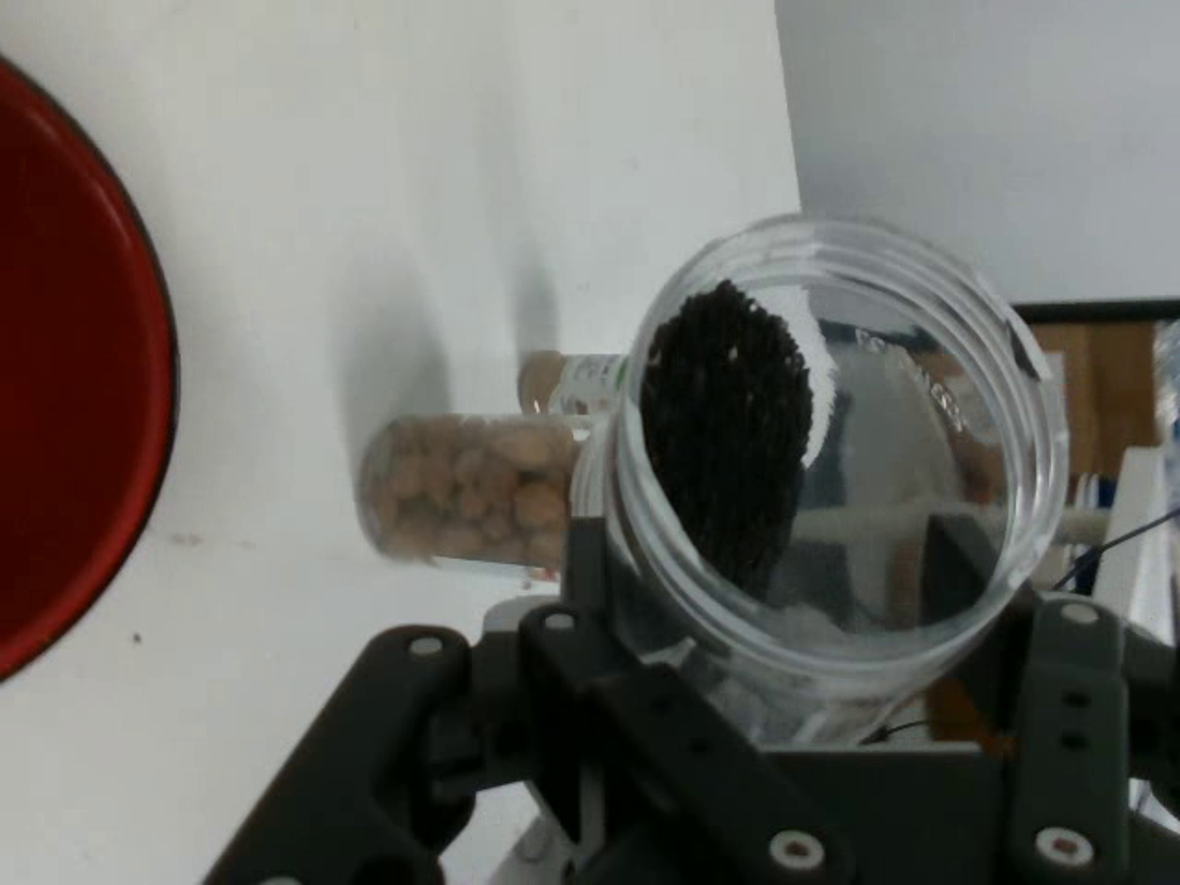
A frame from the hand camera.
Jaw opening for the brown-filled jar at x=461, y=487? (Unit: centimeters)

5.5 centimeters

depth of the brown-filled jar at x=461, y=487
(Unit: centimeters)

41.6 centimeters

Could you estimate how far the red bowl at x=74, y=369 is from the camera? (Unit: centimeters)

30.0 centimeters

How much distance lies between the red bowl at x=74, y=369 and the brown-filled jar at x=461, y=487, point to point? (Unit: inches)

5.9 inches

